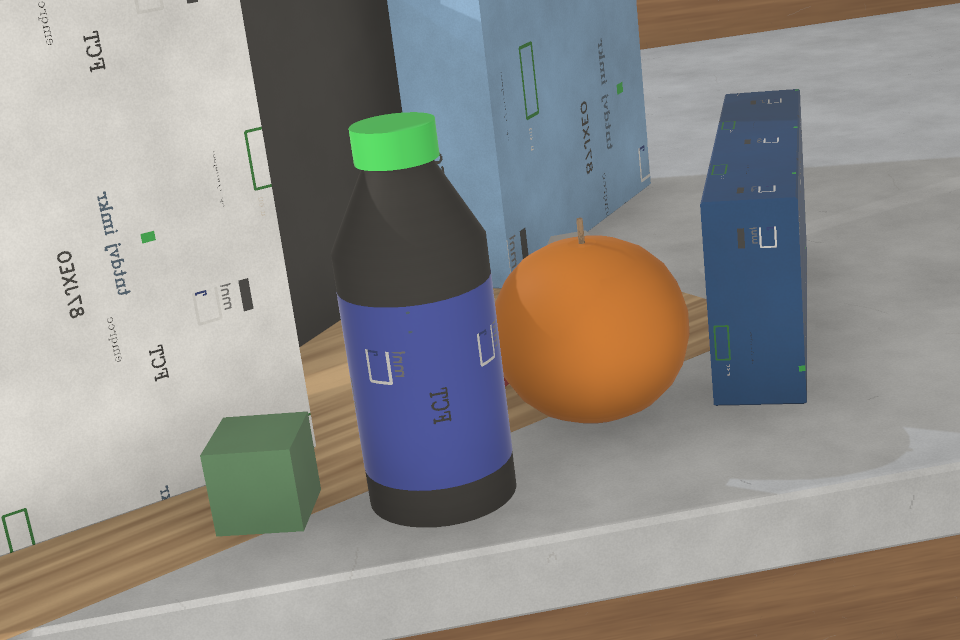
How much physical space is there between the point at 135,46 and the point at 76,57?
0.022 meters

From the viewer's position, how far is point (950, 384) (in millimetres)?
597

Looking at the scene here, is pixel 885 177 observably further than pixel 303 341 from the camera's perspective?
Yes

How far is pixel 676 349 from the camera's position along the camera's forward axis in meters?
0.577

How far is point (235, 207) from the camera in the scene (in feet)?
1.857

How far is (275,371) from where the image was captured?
59.2 centimetres

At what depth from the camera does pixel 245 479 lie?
0.537 metres

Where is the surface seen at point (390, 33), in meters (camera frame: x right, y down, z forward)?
(-0.047, -0.151, 0.779)

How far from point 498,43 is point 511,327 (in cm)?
21.3

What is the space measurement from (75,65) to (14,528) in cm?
17.3

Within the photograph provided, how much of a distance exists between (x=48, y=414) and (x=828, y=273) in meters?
0.387

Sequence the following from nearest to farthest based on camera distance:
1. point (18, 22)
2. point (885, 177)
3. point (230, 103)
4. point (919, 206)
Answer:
point (18, 22) → point (230, 103) → point (919, 206) → point (885, 177)

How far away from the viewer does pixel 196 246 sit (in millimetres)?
562

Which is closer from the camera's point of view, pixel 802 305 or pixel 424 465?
pixel 424 465

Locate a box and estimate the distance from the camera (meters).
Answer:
(757, 251), 0.576 meters

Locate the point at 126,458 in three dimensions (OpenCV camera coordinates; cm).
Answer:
(-13.6, 5.3, 56.8)

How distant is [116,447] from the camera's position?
22.23 inches

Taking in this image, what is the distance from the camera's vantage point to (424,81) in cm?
74.7

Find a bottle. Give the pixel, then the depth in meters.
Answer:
(420, 333), 0.508 meters
